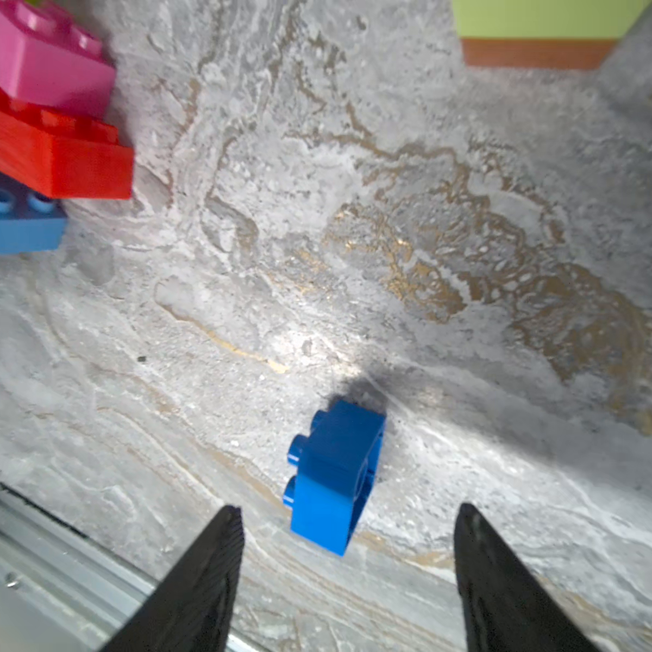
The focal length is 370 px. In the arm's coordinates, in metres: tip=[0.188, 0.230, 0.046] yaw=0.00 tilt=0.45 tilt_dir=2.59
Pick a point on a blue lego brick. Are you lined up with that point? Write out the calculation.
Blue lego brick: pixel (334, 458)
Where the gripper would land: (391, 450)
Error right in the picture ≈ -0.011 m
Error up in the picture ≈ 0.009 m, ignoring height (the point only appears below the landing spot because of the viewpoint)
Picture right, in the arm's axes = (cos(yaw), sin(yaw)) = (cos(0.00), sin(0.00)) = (1.000, 0.000)
Picture up, in the arm's axes = (-sin(yaw), cos(yaw)) = (0.000, 1.000)
Move = error right · picture right + error up · picture up = -0.011 · (1.000, 0.000) + 0.009 · (0.000, 1.000) = (-0.011, 0.009) m
Target = tip + move = (0.188, 0.230) + (-0.011, 0.009) = (0.177, 0.239) m
Length of the move = √((-0.011)² + 0.009²) = 0.014 m
Lined up (within 0.02 m)? 0.014 < 0.02, so yes
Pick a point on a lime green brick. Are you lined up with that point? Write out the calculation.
Lime green brick: pixel (480, 23)
Where the gripper would land: (391, 450)
Error right in the picture ≈ 0.022 m
Error up in the picture ≈ 0.109 m
Picture right, in the arm's axes = (cos(yaw), sin(yaw)) = (cos(0.00), sin(0.00)) = (1.000, 0.000)
Picture up, in the arm's axes = (-sin(yaw), cos(yaw)) = (0.000, 1.000)
Move = error right · picture right + error up · picture up = 0.022 · (1.000, 0.000) + 0.109 · (0.000, 1.000) = (0.022, 0.109) m
Target = tip + move = (0.188, 0.230) + (0.022, 0.109) = (0.210, 0.339) m
Length of the move = √(0.022² + 0.109²) = 0.111 m
Lined up (within 0.02 m)? 0.111 ≥ 0.02, so no
